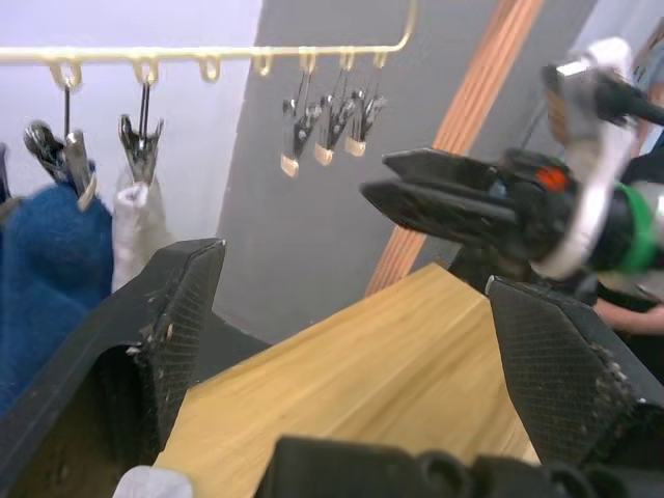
Is the point at (93, 233) more than 11 cm from where the picture was taken? Yes
Is the point at (126, 323) more than 3.4 cm from where the picture was taken? Yes
Is the point at (460, 383) more than 20 cm from where the picture was taken? Yes
Is the point at (172, 307) more than 10 cm from where the picture was taken? No
